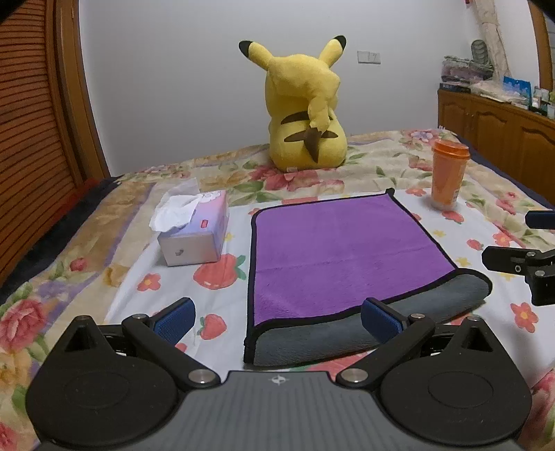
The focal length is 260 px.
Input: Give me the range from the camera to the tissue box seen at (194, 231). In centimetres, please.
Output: 35.9
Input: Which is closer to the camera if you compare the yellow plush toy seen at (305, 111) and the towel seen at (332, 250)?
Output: towel
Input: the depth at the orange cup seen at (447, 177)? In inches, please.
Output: 16.1
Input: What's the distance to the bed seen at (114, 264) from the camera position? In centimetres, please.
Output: 42.6
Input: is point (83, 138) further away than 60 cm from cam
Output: Yes.
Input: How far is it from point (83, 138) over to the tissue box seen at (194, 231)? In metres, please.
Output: 1.621
